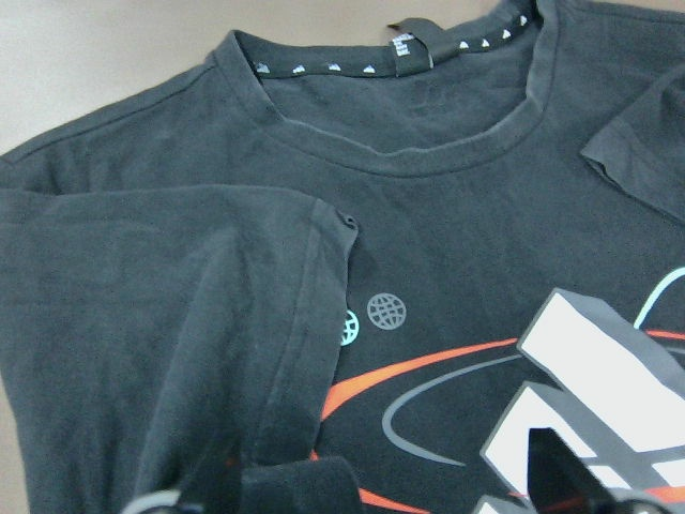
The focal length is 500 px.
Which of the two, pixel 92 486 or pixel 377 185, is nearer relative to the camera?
pixel 92 486

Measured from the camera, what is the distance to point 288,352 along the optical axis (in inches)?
9.07

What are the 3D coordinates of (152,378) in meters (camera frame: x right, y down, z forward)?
(-0.085, 0.053, 0.223)

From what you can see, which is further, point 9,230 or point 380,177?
point 380,177

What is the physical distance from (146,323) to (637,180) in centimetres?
28.8

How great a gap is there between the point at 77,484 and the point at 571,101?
1.132 feet

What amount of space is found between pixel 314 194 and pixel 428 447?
140 mm

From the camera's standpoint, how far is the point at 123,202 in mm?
254

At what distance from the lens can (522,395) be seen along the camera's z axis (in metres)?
0.20

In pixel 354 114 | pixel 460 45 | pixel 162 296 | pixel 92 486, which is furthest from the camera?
pixel 460 45

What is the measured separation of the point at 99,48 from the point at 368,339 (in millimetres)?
237

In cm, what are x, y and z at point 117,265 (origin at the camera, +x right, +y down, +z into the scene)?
(-11.0, 0.3, 24.2)

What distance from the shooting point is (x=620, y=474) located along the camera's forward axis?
6.87 inches

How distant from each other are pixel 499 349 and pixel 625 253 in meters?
0.10

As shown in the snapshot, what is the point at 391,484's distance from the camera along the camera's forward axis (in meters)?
0.22

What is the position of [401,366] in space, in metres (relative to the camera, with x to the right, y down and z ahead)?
(0.029, 0.052, 0.241)

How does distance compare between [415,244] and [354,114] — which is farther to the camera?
[354,114]

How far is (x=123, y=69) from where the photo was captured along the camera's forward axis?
29.3 centimetres

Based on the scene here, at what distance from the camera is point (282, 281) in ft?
0.81

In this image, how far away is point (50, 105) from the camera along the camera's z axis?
0.28m

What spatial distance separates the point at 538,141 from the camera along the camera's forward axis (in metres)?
0.31

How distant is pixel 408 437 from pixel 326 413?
39mm

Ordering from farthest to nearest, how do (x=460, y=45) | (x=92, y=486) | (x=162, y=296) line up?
(x=460, y=45)
(x=162, y=296)
(x=92, y=486)
